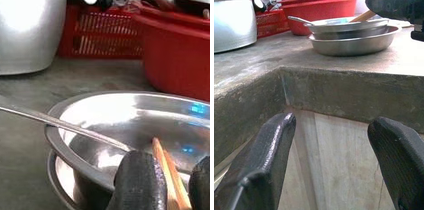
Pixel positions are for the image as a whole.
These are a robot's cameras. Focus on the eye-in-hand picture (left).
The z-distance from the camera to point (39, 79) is 46 centimeters.
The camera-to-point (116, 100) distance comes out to 25 centimeters.
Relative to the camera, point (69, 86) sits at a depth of 46 centimeters.
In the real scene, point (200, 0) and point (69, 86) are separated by 19 centimeters, point to point.
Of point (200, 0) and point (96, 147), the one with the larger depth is point (200, 0).
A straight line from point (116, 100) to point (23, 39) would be 22 centimeters long.
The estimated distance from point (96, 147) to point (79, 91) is 23 centimeters.
